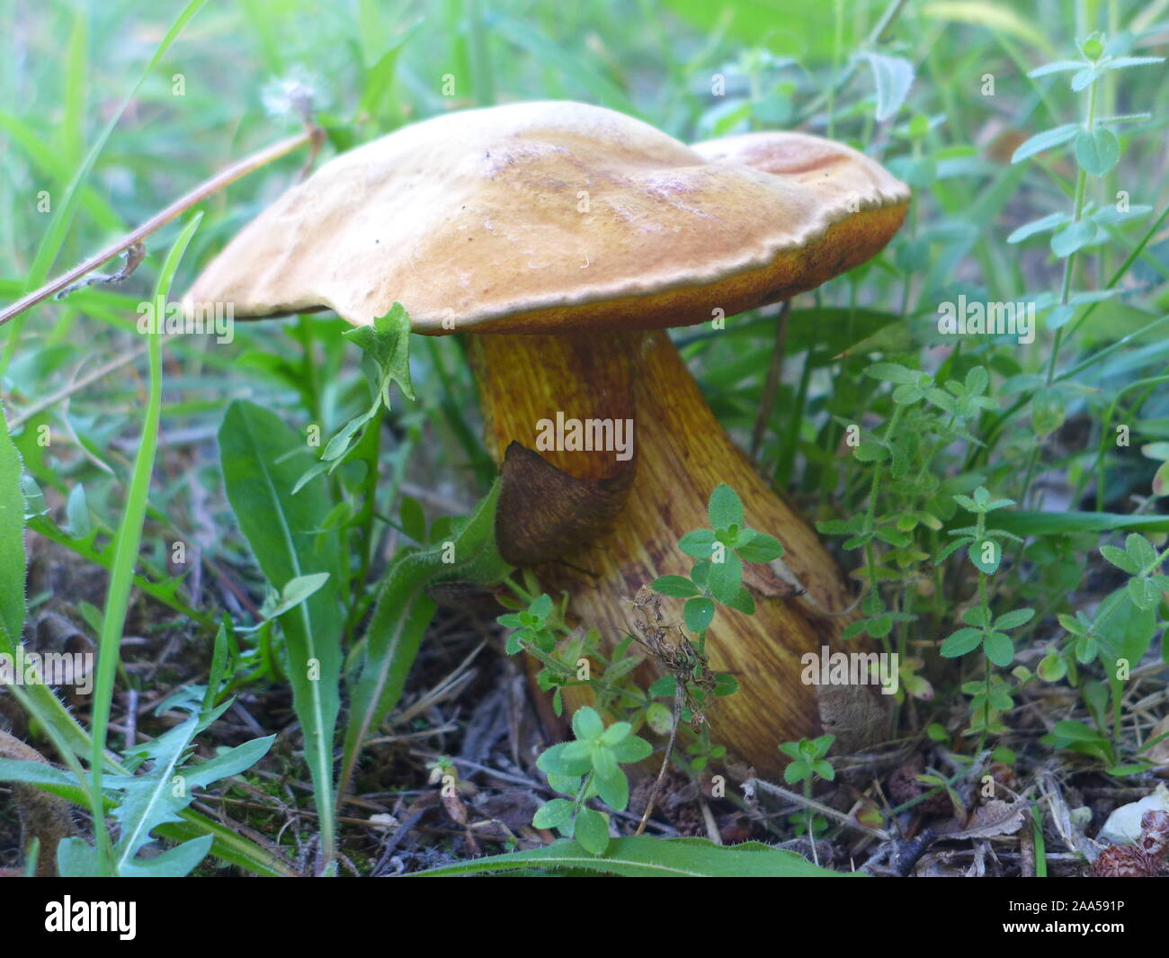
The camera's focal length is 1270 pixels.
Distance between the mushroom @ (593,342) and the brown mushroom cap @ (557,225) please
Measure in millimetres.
34 millimetres
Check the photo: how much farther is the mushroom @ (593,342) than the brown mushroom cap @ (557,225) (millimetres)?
31 millimetres
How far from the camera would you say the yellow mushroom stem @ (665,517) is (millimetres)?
220 millimetres
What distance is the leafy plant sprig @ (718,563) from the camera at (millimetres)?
195 millimetres
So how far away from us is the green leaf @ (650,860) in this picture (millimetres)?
193 millimetres
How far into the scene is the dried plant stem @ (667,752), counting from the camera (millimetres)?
203 millimetres
